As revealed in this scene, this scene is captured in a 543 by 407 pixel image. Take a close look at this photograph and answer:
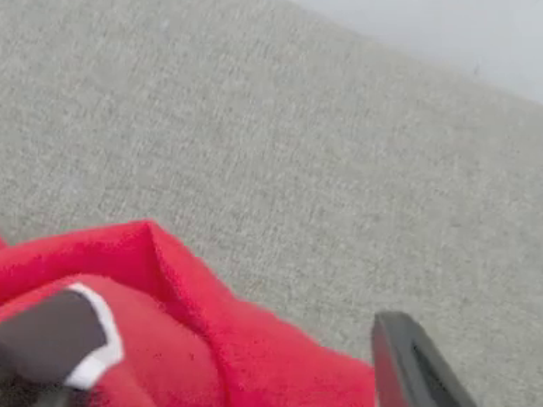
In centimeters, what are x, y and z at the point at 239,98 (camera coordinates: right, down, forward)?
(-1.2, -4.0, 27.2)

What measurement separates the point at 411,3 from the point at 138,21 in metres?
0.242

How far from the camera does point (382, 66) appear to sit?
32.3cm

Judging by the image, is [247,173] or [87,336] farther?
[247,173]

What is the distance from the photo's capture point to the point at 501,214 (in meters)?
0.283

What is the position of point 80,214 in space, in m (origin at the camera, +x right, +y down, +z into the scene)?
(-0.058, 0.003, 0.211)

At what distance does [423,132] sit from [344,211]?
0.069 m

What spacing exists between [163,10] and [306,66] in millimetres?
63

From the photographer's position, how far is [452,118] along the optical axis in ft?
1.037

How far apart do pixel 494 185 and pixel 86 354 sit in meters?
0.236

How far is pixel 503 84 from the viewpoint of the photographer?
0.492 meters

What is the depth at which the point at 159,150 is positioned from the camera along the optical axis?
0.239 meters

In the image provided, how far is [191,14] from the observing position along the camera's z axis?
11.72 inches

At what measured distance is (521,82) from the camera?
0.488m

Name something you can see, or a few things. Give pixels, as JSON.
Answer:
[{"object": "garment", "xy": [183, 372]}]

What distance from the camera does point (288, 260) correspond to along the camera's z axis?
228 millimetres
